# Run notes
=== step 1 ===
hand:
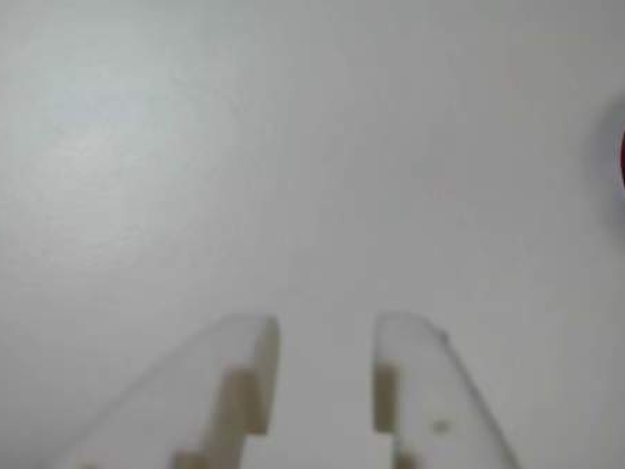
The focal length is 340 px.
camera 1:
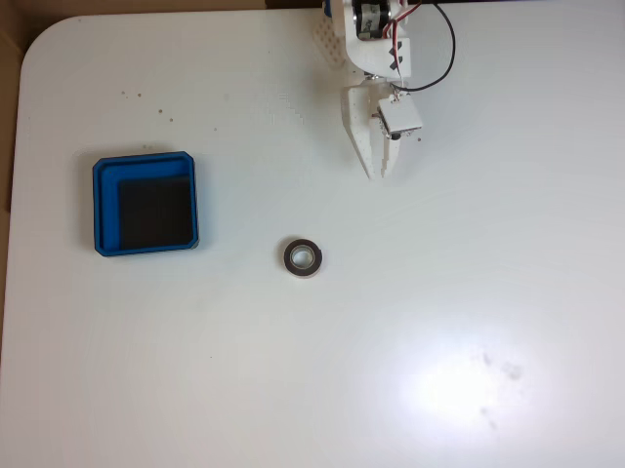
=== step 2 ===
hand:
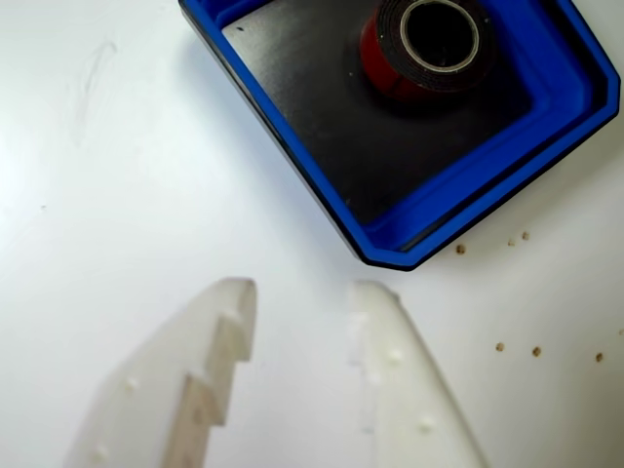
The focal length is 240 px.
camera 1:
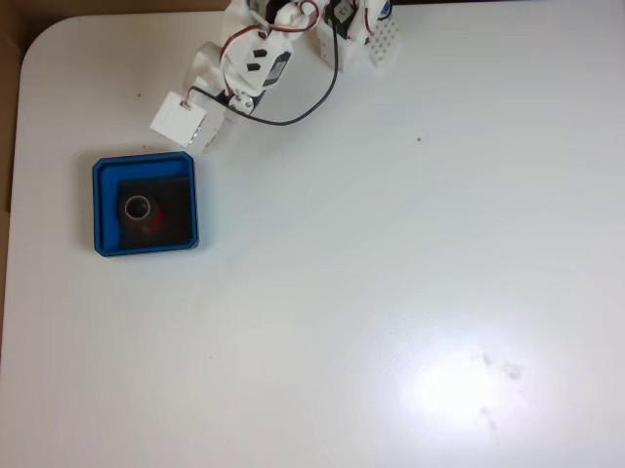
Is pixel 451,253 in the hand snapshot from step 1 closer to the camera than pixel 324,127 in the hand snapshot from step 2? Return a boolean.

False

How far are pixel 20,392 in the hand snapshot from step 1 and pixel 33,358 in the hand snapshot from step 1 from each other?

About 0.021 m

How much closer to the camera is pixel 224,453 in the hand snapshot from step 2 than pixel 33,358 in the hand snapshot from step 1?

0.068 m

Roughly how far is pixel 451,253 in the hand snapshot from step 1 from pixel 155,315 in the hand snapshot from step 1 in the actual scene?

About 0.204 m

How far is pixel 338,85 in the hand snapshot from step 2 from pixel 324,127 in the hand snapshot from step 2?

About 0.030 m

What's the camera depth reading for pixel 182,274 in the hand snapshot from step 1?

About 0.227 m

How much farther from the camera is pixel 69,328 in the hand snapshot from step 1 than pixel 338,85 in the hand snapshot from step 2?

0.057 m

